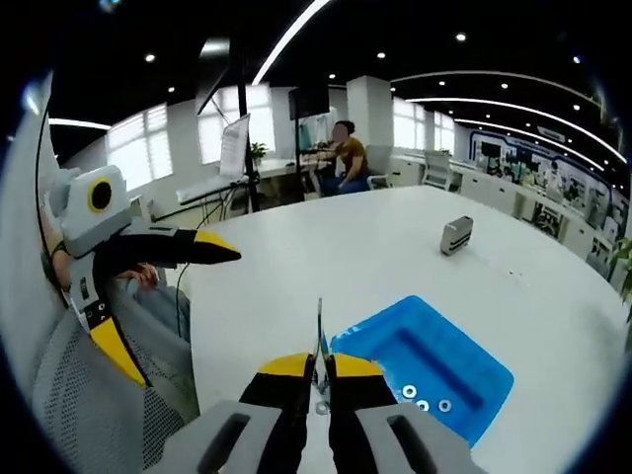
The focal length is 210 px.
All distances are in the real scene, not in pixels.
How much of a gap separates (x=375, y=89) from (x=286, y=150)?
2176 mm

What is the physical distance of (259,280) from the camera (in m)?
0.351

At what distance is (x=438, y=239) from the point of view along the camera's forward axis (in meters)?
0.455

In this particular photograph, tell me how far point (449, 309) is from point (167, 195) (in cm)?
448.0

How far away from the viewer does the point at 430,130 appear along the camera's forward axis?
452.6cm

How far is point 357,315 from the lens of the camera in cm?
27.3

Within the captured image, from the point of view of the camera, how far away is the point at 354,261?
0.394 metres

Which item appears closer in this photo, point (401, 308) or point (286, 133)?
point (401, 308)

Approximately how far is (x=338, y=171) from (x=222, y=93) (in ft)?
9.827

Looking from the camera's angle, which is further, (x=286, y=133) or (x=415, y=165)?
(x=286, y=133)

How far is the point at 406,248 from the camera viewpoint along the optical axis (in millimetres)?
424

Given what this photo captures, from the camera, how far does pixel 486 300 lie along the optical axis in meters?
0.262

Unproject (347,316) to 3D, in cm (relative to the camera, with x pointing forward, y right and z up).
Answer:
(27.4, 3.8, -8.7)

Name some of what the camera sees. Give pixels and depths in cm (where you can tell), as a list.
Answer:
- tweezers [318,341]
- container [395,346]: 22.0 cm

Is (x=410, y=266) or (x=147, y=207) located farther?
(x=147, y=207)

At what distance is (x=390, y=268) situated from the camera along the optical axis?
1.199 feet

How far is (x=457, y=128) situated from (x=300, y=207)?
7.327 meters

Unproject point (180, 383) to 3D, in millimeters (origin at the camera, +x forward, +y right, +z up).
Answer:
(166, -161, -152)
